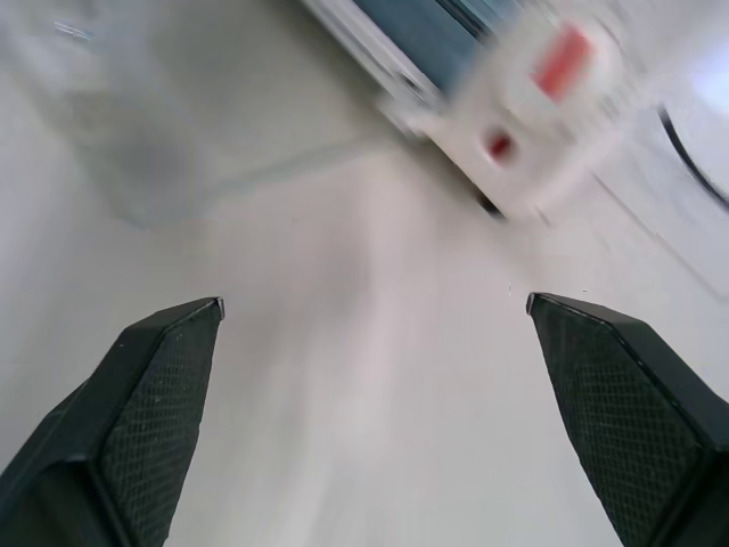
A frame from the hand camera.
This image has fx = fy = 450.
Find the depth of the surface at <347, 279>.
Close to 0.201 m.
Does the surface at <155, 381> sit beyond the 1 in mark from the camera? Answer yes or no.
yes
